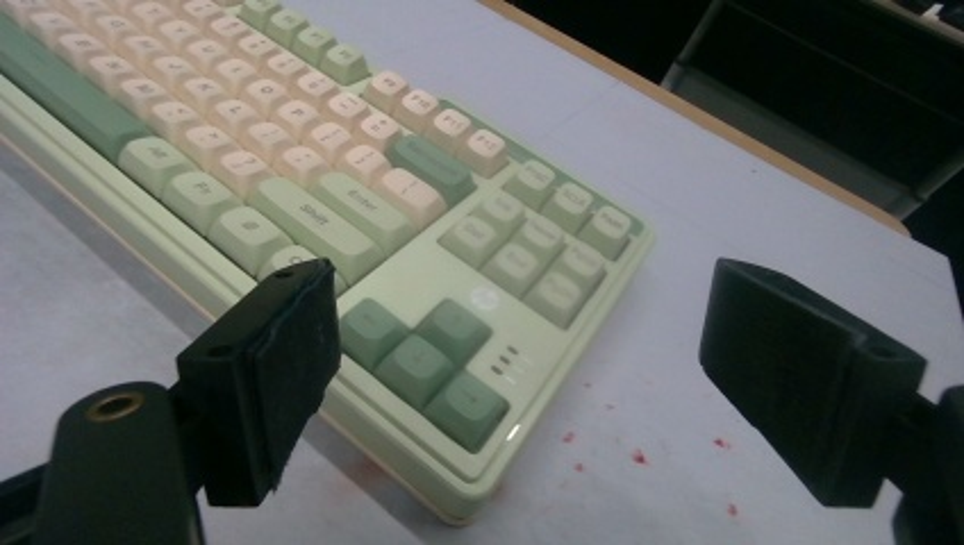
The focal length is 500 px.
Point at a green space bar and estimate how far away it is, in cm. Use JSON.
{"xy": [69, 96], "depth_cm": 17.8}
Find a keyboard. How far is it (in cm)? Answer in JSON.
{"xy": [255, 153], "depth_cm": 19.0}
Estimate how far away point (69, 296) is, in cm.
15.8
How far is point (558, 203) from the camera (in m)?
0.206
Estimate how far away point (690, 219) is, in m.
0.304
